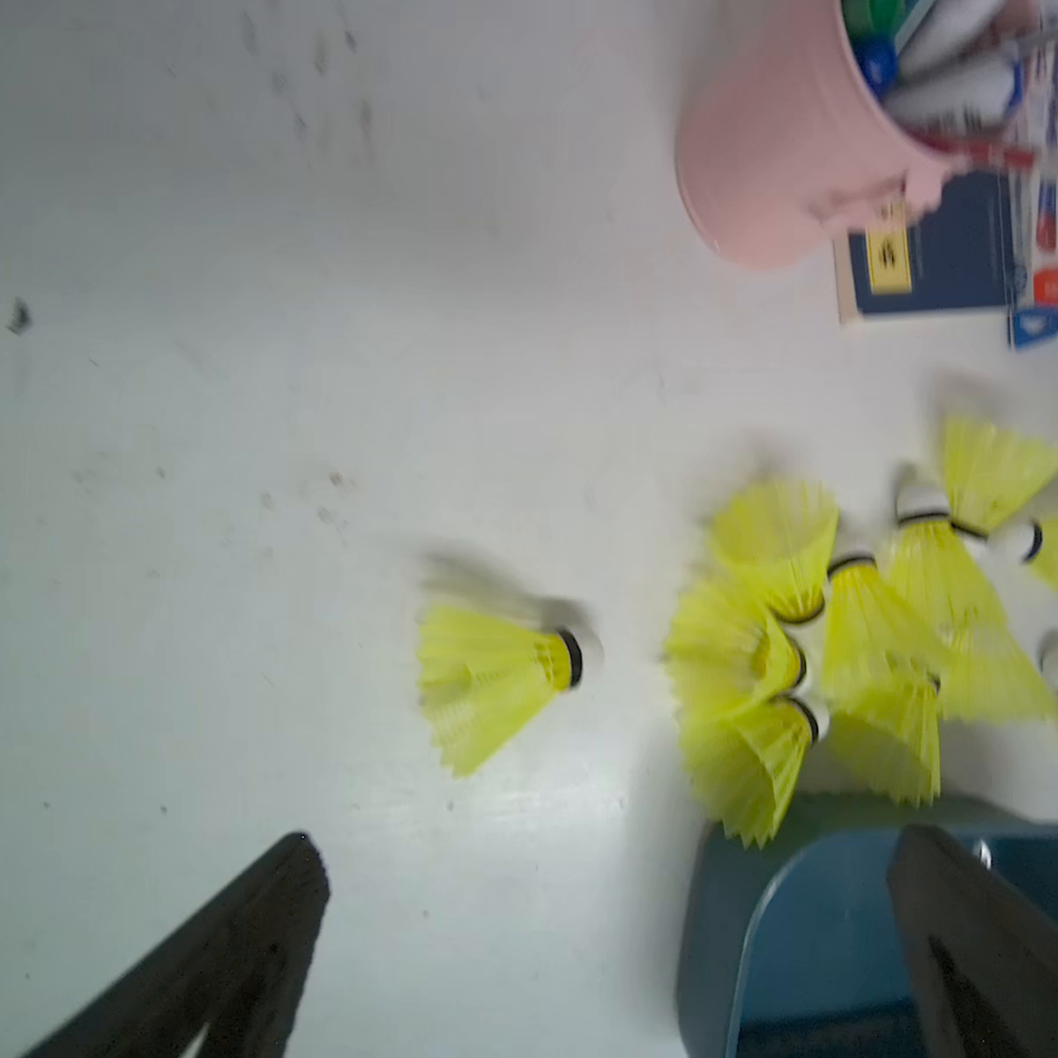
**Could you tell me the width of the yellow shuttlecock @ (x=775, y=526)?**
That'd be about 58 mm.

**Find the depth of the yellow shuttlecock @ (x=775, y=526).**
About 295 mm.

